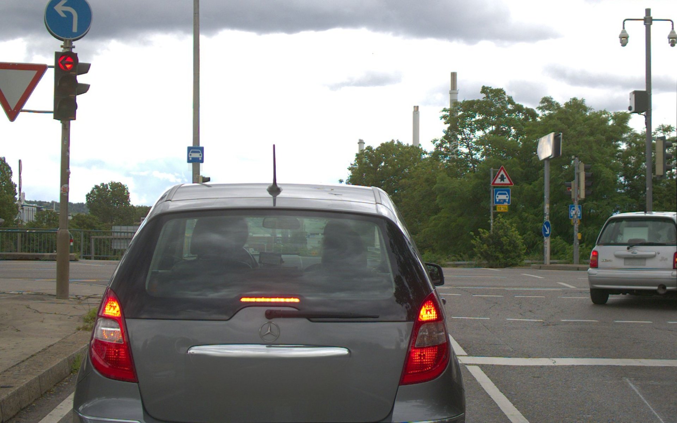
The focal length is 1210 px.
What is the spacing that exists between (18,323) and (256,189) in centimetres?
711

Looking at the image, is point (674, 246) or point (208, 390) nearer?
point (208, 390)

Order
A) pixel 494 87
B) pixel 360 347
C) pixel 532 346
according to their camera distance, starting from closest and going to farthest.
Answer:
pixel 360 347 < pixel 532 346 < pixel 494 87

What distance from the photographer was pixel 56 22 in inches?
602

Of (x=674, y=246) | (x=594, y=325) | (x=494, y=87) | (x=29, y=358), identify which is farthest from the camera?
(x=494, y=87)

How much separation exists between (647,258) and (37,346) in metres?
9.76

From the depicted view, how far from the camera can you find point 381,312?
5.17 meters

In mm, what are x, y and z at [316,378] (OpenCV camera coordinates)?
(-84, 719, 5116)

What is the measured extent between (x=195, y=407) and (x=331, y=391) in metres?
0.56

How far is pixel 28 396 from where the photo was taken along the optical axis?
8.15m

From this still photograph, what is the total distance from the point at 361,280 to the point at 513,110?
228 ft

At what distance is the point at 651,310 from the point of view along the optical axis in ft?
58.2

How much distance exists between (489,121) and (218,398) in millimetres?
68351

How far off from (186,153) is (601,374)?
3382cm

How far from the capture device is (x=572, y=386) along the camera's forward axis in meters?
9.97

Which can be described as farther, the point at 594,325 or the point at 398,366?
the point at 594,325

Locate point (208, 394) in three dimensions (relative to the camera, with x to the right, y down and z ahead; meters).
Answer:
(-0.53, 0.78, 5.06)

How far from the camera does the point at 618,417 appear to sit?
28.1 feet

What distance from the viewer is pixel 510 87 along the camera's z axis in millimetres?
75491

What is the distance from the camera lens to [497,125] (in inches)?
2937

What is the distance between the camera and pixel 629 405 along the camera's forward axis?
907 cm

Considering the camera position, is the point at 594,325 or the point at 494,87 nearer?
the point at 594,325

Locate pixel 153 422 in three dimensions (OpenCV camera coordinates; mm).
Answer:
(-767, 897, 5072)
